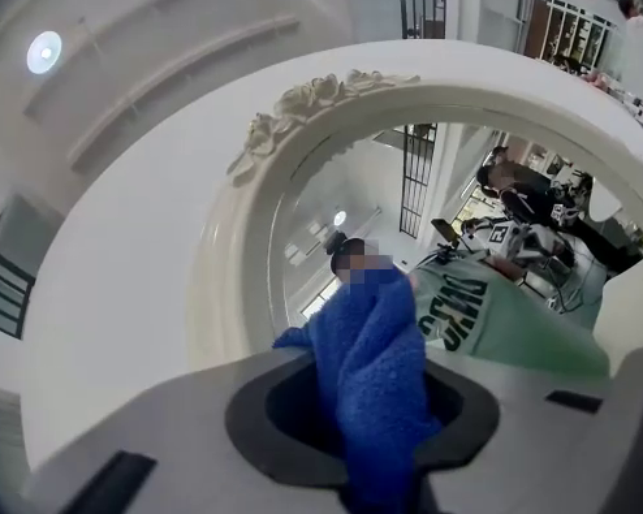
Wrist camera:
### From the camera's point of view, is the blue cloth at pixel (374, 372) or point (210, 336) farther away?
point (210, 336)

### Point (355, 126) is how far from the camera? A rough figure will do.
roughly 24 cm

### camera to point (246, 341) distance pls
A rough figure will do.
roughly 10 cm

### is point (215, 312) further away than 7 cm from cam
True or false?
true

